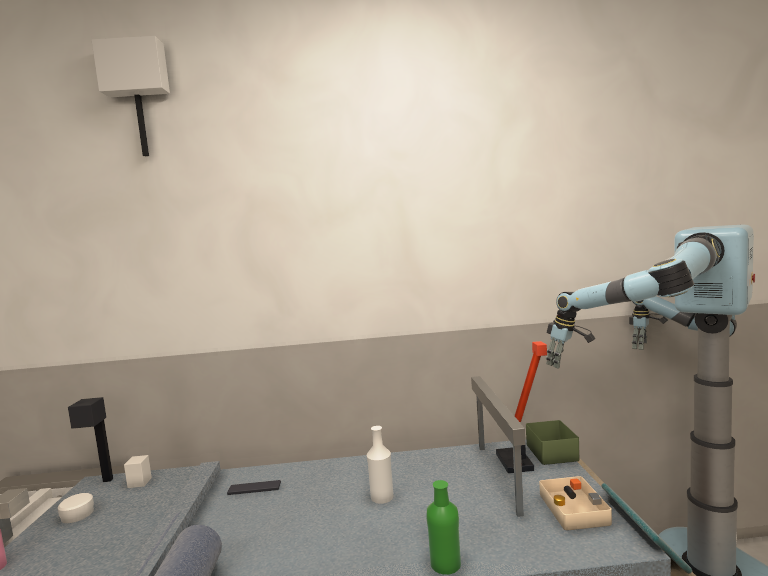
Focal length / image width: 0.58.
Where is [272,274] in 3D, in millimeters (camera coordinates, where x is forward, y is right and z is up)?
(2045, -504, 61)

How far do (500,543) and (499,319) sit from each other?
3.500 feet

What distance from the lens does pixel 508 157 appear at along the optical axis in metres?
2.041

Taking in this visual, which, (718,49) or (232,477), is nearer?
(232,477)

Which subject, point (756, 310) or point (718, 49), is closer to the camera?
point (718, 49)

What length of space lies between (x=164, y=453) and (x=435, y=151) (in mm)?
1867

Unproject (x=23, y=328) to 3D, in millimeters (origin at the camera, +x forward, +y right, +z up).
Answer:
(2013, -1603, -180)

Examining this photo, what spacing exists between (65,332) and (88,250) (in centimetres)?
38.7

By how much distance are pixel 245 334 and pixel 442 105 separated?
1.355m

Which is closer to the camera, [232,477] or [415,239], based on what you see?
[232,477]

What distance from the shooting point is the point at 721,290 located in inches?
61.07

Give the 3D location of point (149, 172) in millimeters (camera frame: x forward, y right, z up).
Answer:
(1965, -1018, 501)

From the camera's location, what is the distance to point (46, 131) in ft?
6.310

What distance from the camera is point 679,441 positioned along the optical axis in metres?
2.246

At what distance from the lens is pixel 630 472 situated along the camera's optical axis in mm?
2251

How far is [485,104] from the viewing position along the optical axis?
2.009 m

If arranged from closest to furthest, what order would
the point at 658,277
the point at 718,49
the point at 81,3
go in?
the point at 658,277 → the point at 81,3 → the point at 718,49

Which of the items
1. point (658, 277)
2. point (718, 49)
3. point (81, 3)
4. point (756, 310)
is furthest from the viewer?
point (756, 310)

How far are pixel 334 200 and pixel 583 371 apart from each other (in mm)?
1429

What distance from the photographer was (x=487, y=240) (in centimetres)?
208.0

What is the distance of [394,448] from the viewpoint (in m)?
2.169

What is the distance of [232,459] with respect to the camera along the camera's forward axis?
2132mm

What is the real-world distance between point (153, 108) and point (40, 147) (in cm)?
50.7
